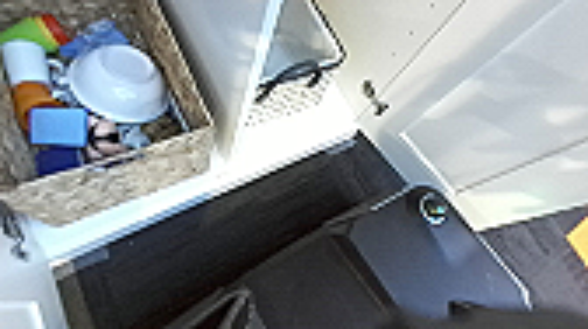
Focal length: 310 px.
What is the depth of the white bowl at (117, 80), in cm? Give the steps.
Real size ≈ 14.0 cm
Edge pixels: (117, 47), (117, 120)
Apparent size = 120 - 47 = 73 px
Distance = focal length · real size / apparent size = 310 · 14.0 / 73 = 59.5 cm
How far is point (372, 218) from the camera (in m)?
0.575
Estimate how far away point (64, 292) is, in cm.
62.1
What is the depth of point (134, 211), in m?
0.643
